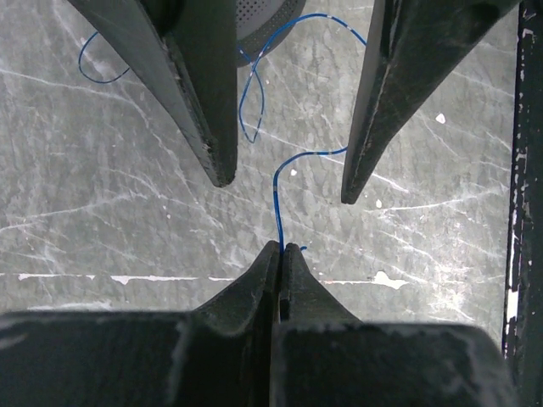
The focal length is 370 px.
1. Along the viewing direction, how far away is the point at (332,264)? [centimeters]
approx. 39.0 cm
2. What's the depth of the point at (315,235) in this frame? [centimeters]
approx. 39.0 cm
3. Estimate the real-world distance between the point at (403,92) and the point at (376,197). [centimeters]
approx. 30.7 cm
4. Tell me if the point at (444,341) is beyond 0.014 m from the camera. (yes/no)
yes
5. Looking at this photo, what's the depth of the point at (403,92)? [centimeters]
approx. 8.1 cm
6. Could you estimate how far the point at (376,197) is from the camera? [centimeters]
approx. 37.7 cm
